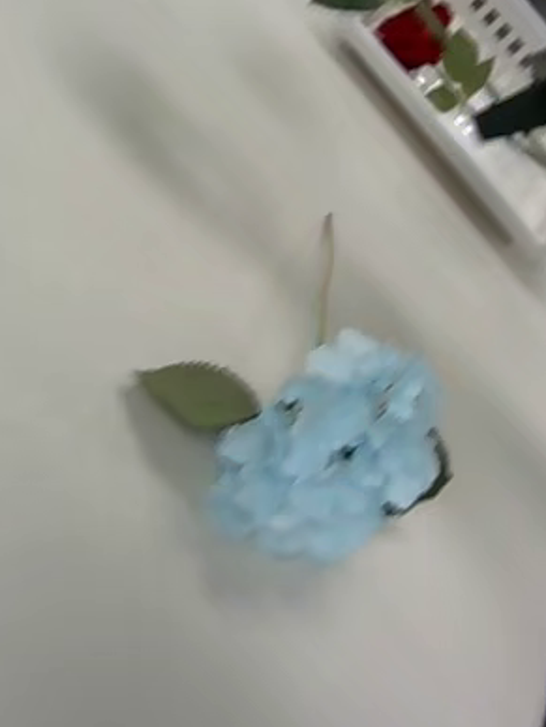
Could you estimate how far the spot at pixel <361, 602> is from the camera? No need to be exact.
20 inches
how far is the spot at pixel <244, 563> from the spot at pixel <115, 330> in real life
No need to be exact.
6 inches
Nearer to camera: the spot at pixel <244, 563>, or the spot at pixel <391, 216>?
The spot at pixel <244, 563>
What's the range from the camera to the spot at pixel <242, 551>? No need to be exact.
18 inches
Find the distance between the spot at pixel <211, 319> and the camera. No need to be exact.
20 inches
